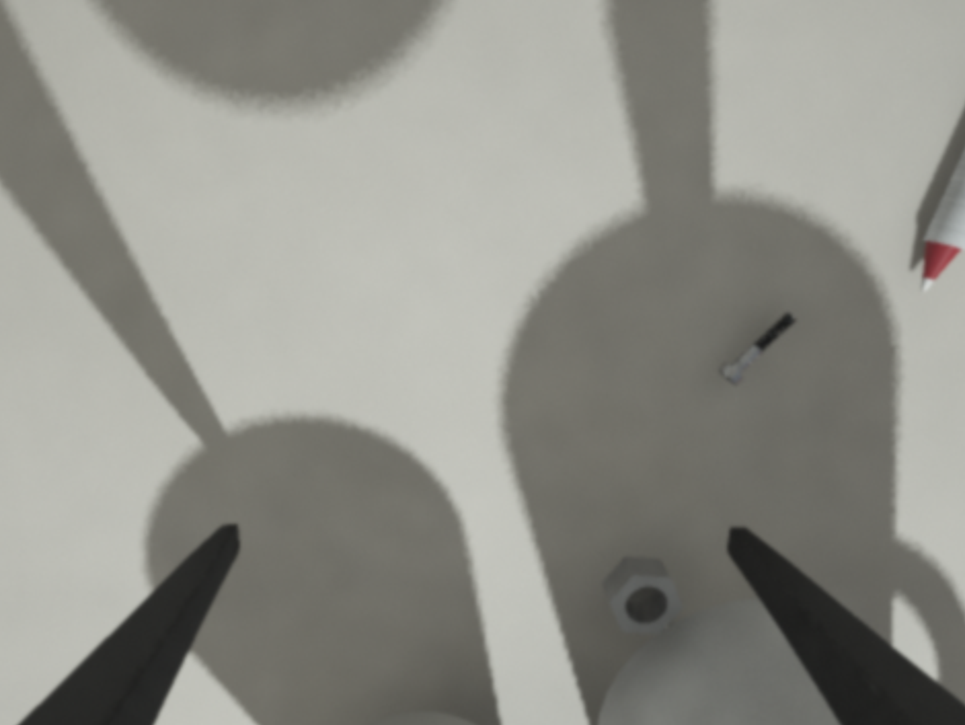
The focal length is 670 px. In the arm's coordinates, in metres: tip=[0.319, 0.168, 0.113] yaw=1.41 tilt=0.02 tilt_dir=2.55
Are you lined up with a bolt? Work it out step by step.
Bolt: at (756, 350)
Going straight down, the gripper lands at: (482, 503)
Offset right in the picture ≈ 0.060 m
Offset up in the picture ≈ 0.040 m
Picture right, in the arm's axes = (cos(yaw), sin(yaw)) = (cos(1.41), sin(1.41)) = (0.160, 0.987)
Picture up, in the arm's axes = (-sin(yaw), cos(yaw)) = (-0.987, 0.160)
Move = offset right * picture right + offset up * picture up = 0.060 * (0.160, 0.987) + 0.040 * (-0.987, 0.160) = (-0.030, 0.066) m
New position = tip + move = (0.319, 0.168) + (-0.030, 0.066) = (0.289, 0.234) m
Distance to move = sqrt((-0.030)^2 + 0.066^2) = 0.072 m
Lined up (within 0.02 m)? 0.072 >= 0.02, so no
